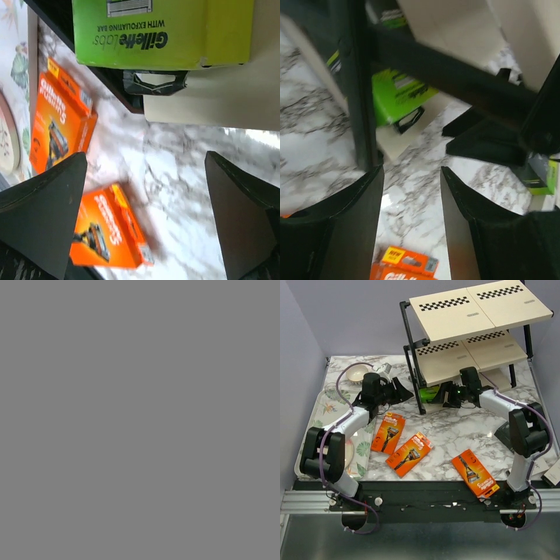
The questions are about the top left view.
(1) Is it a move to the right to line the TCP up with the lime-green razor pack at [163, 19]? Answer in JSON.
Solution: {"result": true}
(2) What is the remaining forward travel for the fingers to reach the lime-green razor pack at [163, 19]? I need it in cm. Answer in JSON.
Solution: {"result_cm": 2.9}
